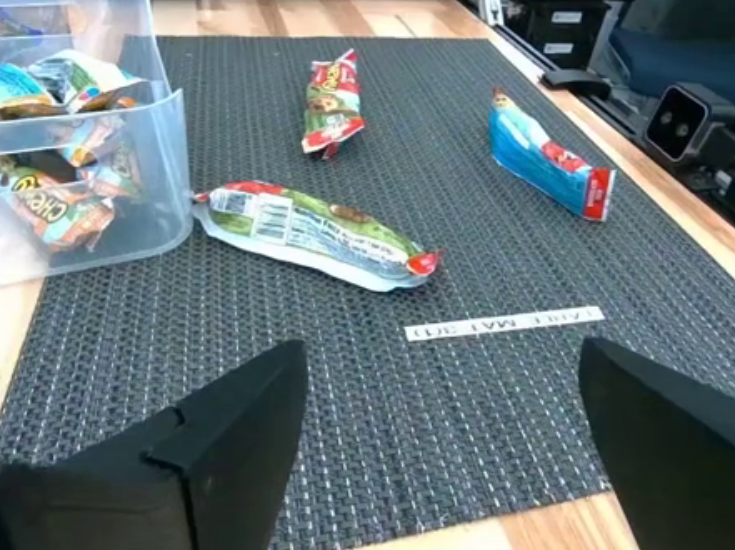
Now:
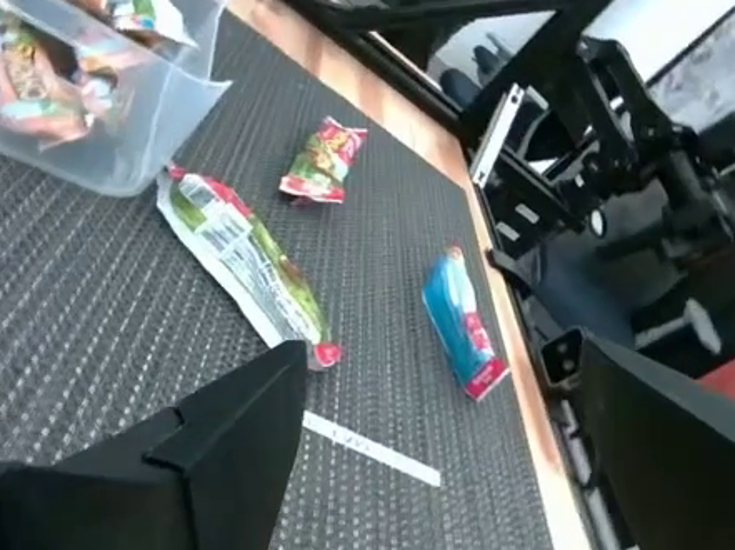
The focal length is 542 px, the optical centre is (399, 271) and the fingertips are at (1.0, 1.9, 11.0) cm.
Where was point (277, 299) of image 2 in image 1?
[350, 245]
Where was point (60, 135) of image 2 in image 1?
[97, 229]
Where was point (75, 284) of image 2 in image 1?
[181, 336]
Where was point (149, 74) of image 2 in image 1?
[127, 131]
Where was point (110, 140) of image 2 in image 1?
[140, 207]
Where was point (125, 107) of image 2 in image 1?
[133, 172]
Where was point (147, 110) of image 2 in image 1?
[154, 162]
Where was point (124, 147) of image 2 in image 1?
[155, 205]
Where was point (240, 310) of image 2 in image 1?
[328, 275]
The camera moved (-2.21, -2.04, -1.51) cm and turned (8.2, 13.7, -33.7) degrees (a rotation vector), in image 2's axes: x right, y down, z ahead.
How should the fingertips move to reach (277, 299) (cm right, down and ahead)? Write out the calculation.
Match in image 1: (350, 245)
Lens distortion: small
With the camera's turn undone = (350, 245) rotated by (-8.2, -13.7, 33.7) degrees = (223, 257)
Disparity in x = 223 - 277 = -54 px
Pixels from centre = 223 - 399 = -176 px
Depth = (focal length · move right - pixels from centre · move ahead) / disparity = (542 · (-2.21) - (-176) · (-1.51)) / (-54) = (-1197.82 - 265.76) / (-54) = -1463.58 / (-54) = 27.1 cm
Right of the camera = (x - centre x) · depth / focal length = (277 - 399) · 27.1 / 542 = -6.1 cm
Down from the camera = (y - centre y) · depth / focal length = (299 - 271) · 27.1 / 542 = 1.4 cm
From the fingertips = (right, down, depth) - fingertips = (-6.1, 1.4, 27.1) - (1.0, 1.9, 11.0) = (-7.1, -0.5, 16.1) cm
Between the fingers? no
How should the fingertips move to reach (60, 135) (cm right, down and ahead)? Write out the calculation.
Match in image 1: (97, 229)
Lens distortion: small
With the camera's turn undone = (97, 229) rotated by (-8.2, -13.7, 33.7) degrees = (-16, 78)
Disparity in x = -16 - 60 = -76 px
Pixels from centre = -16 - 399 = -415 px
Depth = (focal length · move right - pixels from centre · move ahead) / disparity = (542 · (-2.21) - (-415) · (-1.51)) / (-76) = (-1197.82 - 626.65) / (-76) = -1824.47 / (-76) = 24.0 cm
Right of the camera = (x - centre x) · depth / focal length = (60 - 399) · 24.0 / 542 = -15.0 cm
Down from the camera = (y - centre y) · depth / focal length = (135 - 271) · 24.0 / 542 = -6.0 cm
From the fingertips = (right, down, depth) - fingertips = (-15.0, -6.0, 24.0) - (1.0, 1.9, 11.0) = (-16.0, -7.9, 13.0) cm
Between the fingers? no
